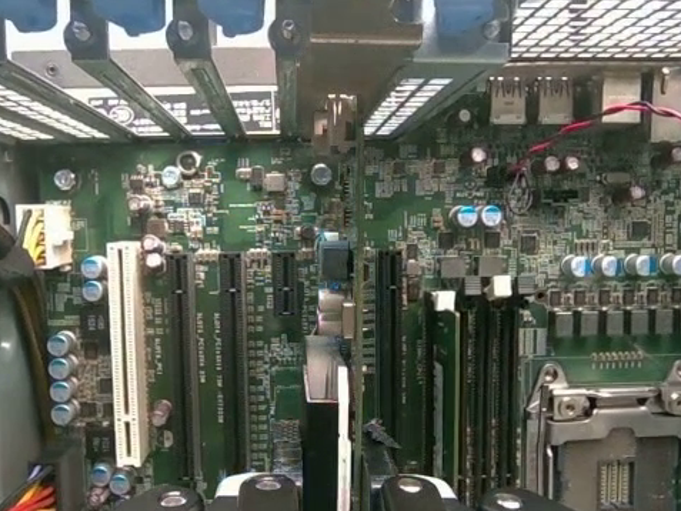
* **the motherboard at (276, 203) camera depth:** 22.1 cm
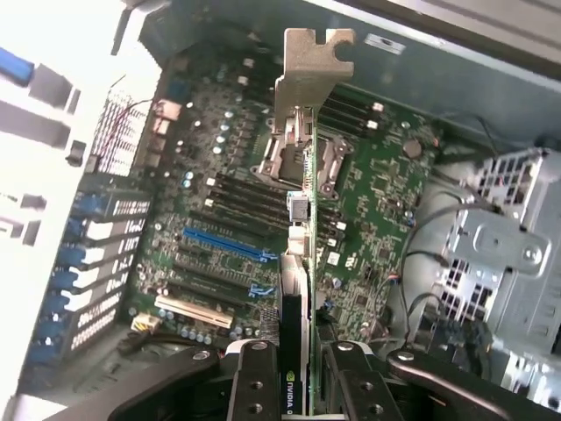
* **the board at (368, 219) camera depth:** 39.0 cm
